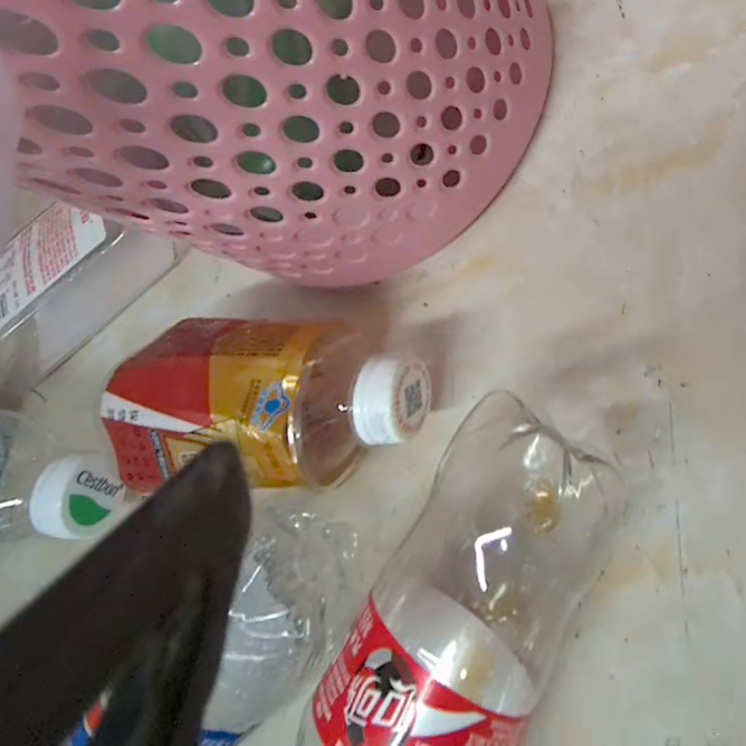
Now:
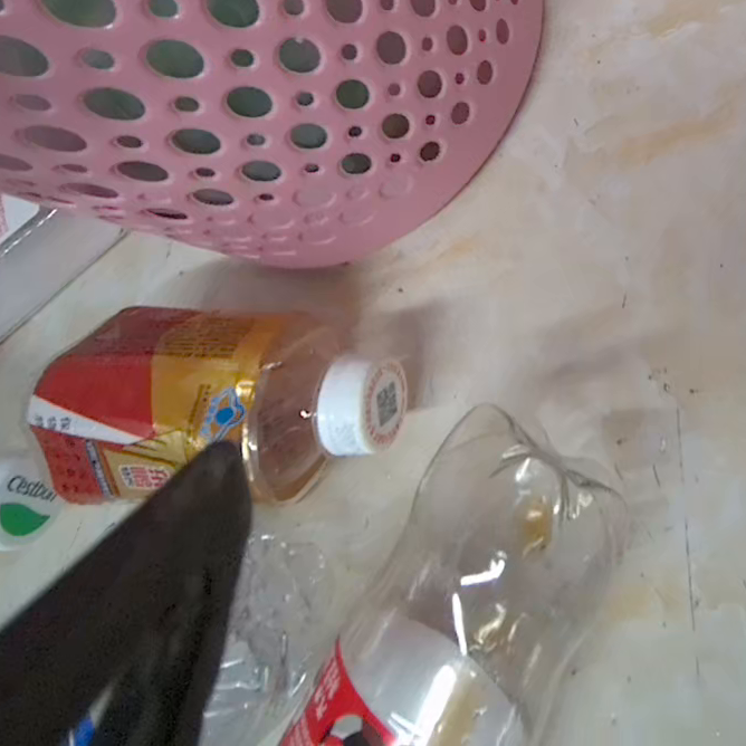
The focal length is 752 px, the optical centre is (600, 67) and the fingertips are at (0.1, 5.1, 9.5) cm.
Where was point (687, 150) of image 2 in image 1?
[679, 174]
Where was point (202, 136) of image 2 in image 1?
[261, 159]
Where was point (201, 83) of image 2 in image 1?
[263, 112]
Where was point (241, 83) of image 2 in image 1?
[295, 112]
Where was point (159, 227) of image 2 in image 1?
[217, 243]
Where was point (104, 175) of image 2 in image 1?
[179, 192]
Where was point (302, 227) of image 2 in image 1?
[339, 245]
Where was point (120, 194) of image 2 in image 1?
[190, 210]
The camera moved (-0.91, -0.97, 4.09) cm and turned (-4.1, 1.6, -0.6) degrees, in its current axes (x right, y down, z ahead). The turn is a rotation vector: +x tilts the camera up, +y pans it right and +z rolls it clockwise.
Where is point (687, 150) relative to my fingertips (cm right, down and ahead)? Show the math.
In image 1: (679, 174)
Lens distortion: small
Without the rotation = (679, 174) rotated by (4.1, -1.6, 0.6) degrees = (656, 120)
Shift in x = 656 − 687 = -31 px
Pixels from centre = 656 − 600 = 56 px
Depth = (focal length × move right − pixels from centre × move ahead) / shift = (752 × (-0.91) − 56 × 4.09) / (-31) = (-684.32 − 229.04) / (-31) = -913.36 / (-31) = 29.5 cm
Right of the camera ≈ 3.4 cm
Down from the camera ≈ 3.0 cm
From the fingertips = (right, down, depth) − fingertips = (3.4, 3.0, 29.5) − (0.1, 5.1, 9.5) = (3.3, -2.1, 20.0) cm
Between the fingers? no
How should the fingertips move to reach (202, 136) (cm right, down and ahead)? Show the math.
In image 1: (261, 159)
Lens distortion: small
Without the rotation = (261, 159) rotated by (4.1, -1.6, 0.6) degrees = (237, 102)
Shift in x = 237 − 202 = 35 px
Pixels from centre = 237 − 600 = -363 px
Depth = (focal length × move right − pixels from centre × move ahead) / shift = (752 × (-0.91) − (-363) × 4.09) / 35 = (-684.32 − (-1484.67)) / 35 = 800.35 / 35 = 22.9 cm
Right of the camera = (x − centre x) × depth / focal length = (202 − 600) × 22.9 / 752 = -12.1 cm
Down from the camera = (y − centre y) × depth / focal length = (136 − 67) × 22.9 / 752 = 2.1 cm
From the fingertips = (right, down, depth) − fingertips = (-12.1, 2.1, 22.9) − (0.1, 5.1, 9.5) = (-12.2, -3.0, 13.4) cm
Between the fingers? no
